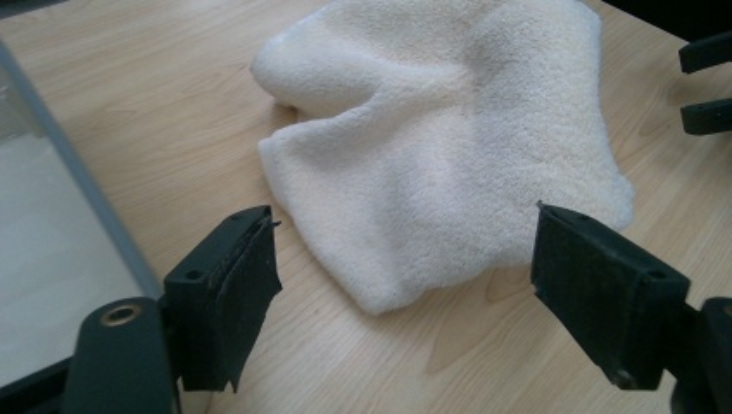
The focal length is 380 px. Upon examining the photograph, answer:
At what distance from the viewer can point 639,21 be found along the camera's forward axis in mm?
412

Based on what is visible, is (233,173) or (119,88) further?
(119,88)

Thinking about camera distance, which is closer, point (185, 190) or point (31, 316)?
point (31, 316)

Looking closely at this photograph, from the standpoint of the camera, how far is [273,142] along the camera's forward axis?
0.236m

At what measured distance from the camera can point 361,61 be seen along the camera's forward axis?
0.225 m

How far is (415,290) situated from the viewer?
0.656 feet

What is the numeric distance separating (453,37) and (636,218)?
18.3 cm

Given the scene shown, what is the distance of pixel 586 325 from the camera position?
0.079 metres

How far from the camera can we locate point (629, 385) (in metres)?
0.070

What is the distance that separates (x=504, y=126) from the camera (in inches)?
7.58

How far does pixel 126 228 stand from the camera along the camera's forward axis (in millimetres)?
236

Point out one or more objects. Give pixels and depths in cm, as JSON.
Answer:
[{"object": "towel", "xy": [441, 147], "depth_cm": 20.8}]

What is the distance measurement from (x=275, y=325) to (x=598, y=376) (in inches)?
7.04

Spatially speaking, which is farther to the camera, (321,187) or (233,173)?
(233,173)

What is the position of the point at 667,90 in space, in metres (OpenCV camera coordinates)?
(0.281, -0.109, 0.347)

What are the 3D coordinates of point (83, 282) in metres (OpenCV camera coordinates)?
(-0.164, 0.043, 0.216)

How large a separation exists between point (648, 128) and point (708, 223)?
9.4 cm

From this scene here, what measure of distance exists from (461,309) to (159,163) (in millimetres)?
229
